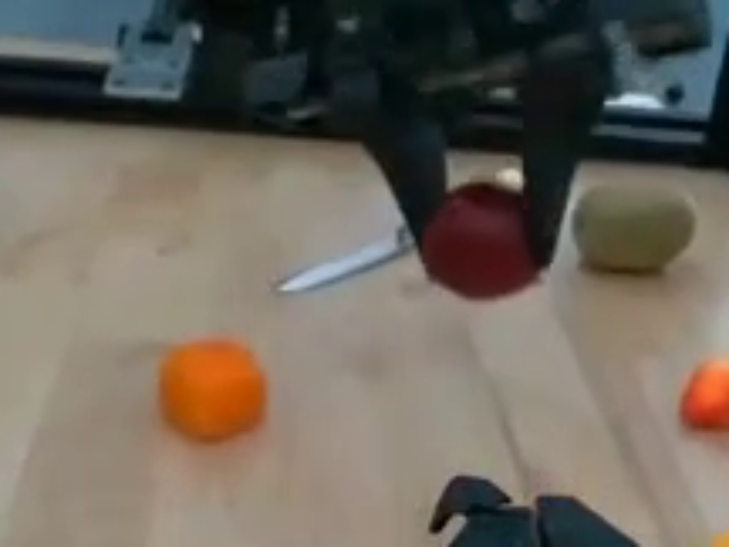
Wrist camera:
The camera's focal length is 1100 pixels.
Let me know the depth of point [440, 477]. approx. 0.420 m
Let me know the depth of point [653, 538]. approx. 0.396 m
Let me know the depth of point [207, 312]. approx. 0.522 m
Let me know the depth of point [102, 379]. approx. 0.461 m
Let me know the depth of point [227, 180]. approx. 0.673 m
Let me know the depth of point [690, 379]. approx. 0.508 m
